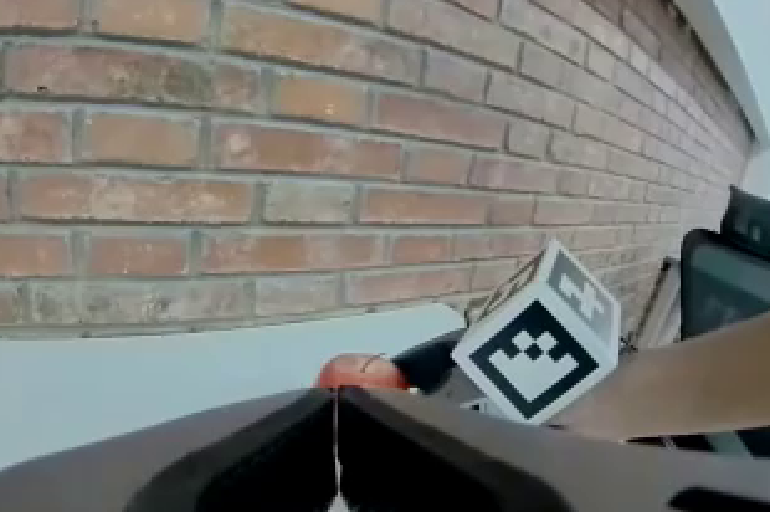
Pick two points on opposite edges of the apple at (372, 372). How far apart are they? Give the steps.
True span ≈ 6.7 cm
Opposite edges: (321, 372), (403, 372)
Span in pixels = 403 − 321 = 82 px
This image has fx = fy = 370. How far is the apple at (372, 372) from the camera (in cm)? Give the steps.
Distance = focal length × true span ÷ span in pixels = 370 × 6.7 ÷ 82 = 30.2 cm
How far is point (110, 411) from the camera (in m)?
0.284
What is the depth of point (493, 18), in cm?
46.2
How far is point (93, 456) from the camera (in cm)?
6.6
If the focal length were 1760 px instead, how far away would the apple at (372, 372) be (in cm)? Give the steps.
Distance = focal length × true span ÷ span in pixels = 1760 × 6.7 ÷ 82 = 143.8 cm
